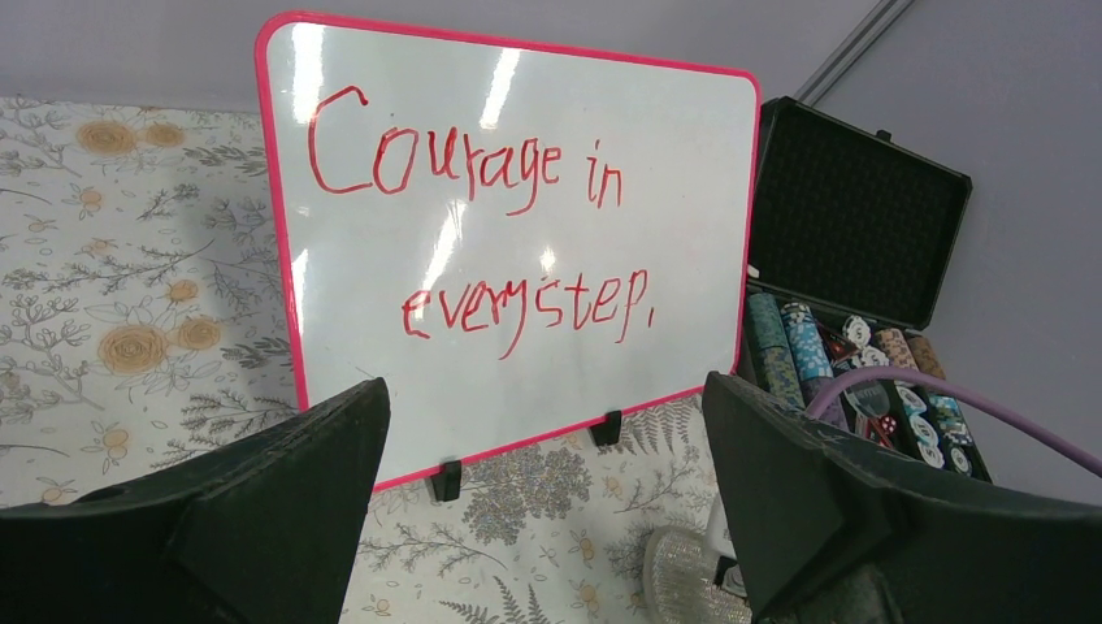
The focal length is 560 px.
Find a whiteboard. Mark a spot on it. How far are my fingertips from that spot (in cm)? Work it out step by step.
Where the fingertips would meet: at (545, 388), depth ≈ 14.9 cm
Whiteboard: at (677, 155), depth ≈ 47.4 cm
Forward = object depth - fingertip depth = 47.4 - 14.9 = 32.5 cm
Right of the fingertips ≈ 10.8 cm
Down from the fingertips ≈ -15.7 cm
Total distance = √(forward² + right² + down²) = √(32.5² + 10.8² + (-15.7)²) = 37.7 cm
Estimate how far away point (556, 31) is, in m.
0.62
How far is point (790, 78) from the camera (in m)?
0.86
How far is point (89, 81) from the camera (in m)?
0.47
